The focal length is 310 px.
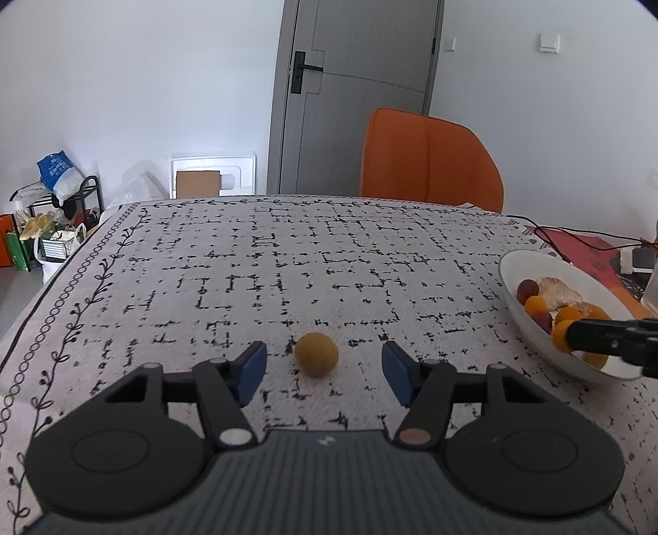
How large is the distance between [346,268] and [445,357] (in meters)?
0.124

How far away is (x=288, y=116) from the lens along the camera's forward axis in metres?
1.397

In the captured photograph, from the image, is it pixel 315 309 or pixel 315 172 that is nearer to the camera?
pixel 315 309

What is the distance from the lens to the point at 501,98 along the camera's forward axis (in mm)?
972

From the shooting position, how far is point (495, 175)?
0.746 m

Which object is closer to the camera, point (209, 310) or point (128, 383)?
point (128, 383)

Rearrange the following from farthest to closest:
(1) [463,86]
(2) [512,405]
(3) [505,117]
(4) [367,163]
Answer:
(1) [463,86] → (3) [505,117] → (4) [367,163] → (2) [512,405]

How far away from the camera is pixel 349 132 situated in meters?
1.505

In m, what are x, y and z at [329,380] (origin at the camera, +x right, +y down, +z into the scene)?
(0.002, 0.066, 0.182)

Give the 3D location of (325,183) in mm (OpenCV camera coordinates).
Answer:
(-6, -500, 1635)

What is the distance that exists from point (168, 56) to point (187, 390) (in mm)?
1670

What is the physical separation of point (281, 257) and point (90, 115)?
1.684 meters

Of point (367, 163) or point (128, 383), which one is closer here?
point (128, 383)

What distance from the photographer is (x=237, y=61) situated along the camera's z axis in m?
1.192

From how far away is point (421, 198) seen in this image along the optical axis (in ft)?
2.487

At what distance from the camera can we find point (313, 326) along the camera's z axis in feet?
0.702

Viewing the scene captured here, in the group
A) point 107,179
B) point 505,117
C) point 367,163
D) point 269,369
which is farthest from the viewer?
point 107,179

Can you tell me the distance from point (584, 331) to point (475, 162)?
2.526 feet

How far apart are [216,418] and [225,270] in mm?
208

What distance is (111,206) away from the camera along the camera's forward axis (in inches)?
48.08

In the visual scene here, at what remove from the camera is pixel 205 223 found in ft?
1.121

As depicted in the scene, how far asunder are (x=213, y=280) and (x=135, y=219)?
0.606 feet

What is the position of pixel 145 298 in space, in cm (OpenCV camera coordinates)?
(-14.6, 1.9, 21.7)
